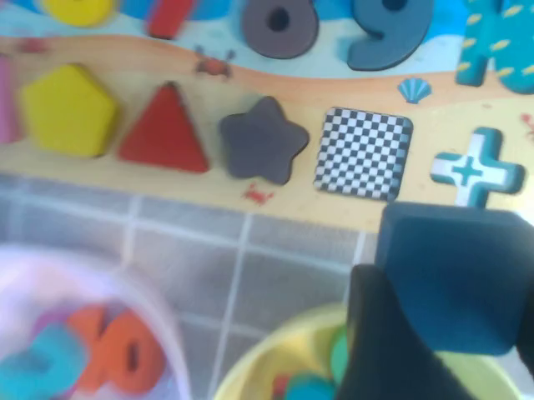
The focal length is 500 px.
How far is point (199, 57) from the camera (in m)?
0.201
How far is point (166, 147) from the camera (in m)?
0.203
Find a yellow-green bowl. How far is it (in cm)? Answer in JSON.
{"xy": [276, 354], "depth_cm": 22.1}
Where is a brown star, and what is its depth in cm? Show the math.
Position in the image: (264, 139)
Endpoints: (231, 115), (291, 174)
Size in pixels = sqrt((291 - 231)^2 + (174 - 115)^2) = 84 px
Physical size ≈ 3.4 cm
Depth = focal length * physical size / size in pixels = 500 * 3.4 / 84 = 20.2 cm
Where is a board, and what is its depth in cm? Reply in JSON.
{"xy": [250, 82], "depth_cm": 20.1}
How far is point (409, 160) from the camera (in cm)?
20.4
